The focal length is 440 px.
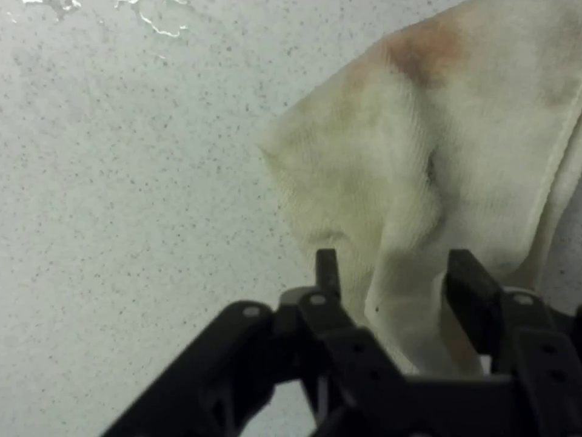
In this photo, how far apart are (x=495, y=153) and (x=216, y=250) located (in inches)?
6.28

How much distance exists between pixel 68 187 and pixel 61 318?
0.094 metres

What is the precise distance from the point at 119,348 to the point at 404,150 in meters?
0.229

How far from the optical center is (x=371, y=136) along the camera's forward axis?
202mm

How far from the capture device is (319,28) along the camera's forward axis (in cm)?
21.8

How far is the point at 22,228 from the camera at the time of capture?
29.4 centimetres

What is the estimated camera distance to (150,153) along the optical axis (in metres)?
0.258

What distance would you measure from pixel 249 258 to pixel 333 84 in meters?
0.110

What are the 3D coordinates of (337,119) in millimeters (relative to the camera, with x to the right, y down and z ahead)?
(22, -46, 207)

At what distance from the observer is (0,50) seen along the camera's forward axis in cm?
26.0

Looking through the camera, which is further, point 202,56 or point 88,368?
point 88,368

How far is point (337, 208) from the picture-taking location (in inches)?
8.70

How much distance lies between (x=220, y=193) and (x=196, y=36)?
0.084 meters

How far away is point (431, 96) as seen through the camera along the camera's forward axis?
0.631ft

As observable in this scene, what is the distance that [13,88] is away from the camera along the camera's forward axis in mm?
266

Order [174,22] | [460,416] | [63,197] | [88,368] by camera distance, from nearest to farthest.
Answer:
[460,416]
[174,22]
[63,197]
[88,368]

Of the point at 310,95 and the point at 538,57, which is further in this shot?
the point at 310,95

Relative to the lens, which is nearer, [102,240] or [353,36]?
[353,36]

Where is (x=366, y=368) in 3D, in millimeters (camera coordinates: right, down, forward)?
(15, 30, 90)

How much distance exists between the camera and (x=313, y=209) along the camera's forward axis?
227mm

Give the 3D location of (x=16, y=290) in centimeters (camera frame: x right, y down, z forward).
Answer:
(-18.6, 4.9, 30.9)

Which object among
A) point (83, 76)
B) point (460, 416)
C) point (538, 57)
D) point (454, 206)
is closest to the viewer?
point (460, 416)

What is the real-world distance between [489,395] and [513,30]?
0.152m
